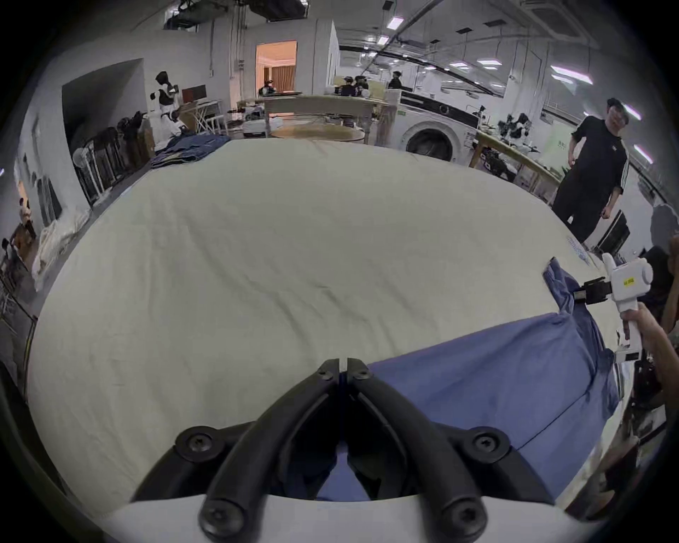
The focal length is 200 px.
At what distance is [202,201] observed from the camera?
0.317 m

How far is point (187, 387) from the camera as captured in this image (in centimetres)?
13.1

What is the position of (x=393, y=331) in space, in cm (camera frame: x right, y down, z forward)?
(5.4, 6.1, 19.5)

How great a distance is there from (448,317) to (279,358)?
18.8 centimetres

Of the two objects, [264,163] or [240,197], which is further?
[264,163]

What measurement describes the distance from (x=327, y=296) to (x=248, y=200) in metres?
0.240

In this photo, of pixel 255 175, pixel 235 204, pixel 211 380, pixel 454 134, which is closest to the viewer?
pixel 211 380

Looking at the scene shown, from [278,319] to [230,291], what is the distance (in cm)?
6.8

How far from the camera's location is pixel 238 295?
20.2cm

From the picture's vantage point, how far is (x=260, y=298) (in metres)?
0.204

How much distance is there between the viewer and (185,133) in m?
1.985

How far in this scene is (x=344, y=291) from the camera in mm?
222

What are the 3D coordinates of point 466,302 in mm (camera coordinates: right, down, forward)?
(166, 40, 227)

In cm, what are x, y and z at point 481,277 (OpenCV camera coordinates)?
(21.7, 0.8, 26.1)

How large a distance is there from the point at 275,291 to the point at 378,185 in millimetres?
330

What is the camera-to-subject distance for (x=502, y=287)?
253 mm

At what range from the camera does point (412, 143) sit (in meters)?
1.101

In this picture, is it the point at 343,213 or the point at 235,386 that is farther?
the point at 343,213

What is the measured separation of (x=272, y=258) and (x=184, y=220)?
7.98 inches

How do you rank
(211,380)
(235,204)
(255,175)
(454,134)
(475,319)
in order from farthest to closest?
1. (454,134)
2. (255,175)
3. (235,204)
4. (475,319)
5. (211,380)

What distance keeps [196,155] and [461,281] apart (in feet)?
2.484

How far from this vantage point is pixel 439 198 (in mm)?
418

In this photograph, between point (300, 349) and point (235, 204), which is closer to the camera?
point (300, 349)
